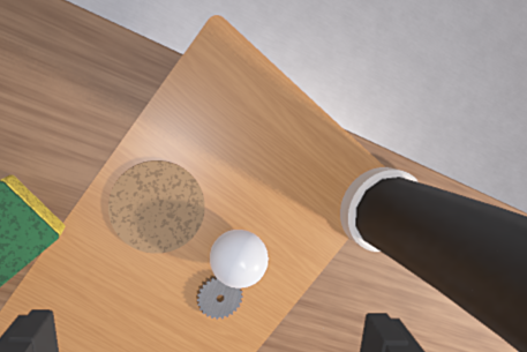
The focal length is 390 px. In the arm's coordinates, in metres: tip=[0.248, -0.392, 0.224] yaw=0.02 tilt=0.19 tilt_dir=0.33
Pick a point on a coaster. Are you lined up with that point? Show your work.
Coaster: at (156, 207)
Where the gripper would land: (164, 191)
Offset right in the image ≈ -0.008 m
Offset up in the image ≈ -0.015 m
Image right, in the arm's axes = (cos(yaw), sin(yaw)) = (cos(0.02), sin(0.02)) = (1.000, 0.020)
Image up, in the arm's axes = (-sin(yaw), cos(yaw)) = (-0.020, 1.000)
Move = offset right × image right + offset up × image up = -0.008 × (1.000, 0.020) + (-0.015) × (-0.020, 1.000) = (-0.008, -0.015) m
Target = tip + move = (0.248, -0.392) + (-0.008, -0.015) = (0.240, -0.407) m
Length of the move = √((-0.008)² + (-0.015)²) = 0.017 m
Lined up (within 0.02 m)? 0.017 < 0.02, so yes
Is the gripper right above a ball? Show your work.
Ball: at (239, 259)
Where the gripper would land: (164, 191)
Offset right in the image ≈ 0.063 m
Offset up in the image ≈ -0.053 m
Image right, in the arm's axes = (cos(yaw), sin(yaw)) = (cos(0.02), sin(0.02)) = (1.000, 0.020)
Image up, in the arm's axes = (-sin(yaw), cos(yaw)) = (-0.020, 1.000)
Move = offset right × image right + offset up × image up = 0.063 × (1.000, 0.020) + (-0.053) × (-0.020, 1.000) = (0.064, -0.052) m
Target = tip + move = (0.248, -0.392) + (0.064, -0.052) = (0.312, -0.444) m
Length of the move = √(0.064² + (-0.052)²) = 0.082 m
Lined up (within 0.02 m)? 0.082 ≥ 0.02, so no
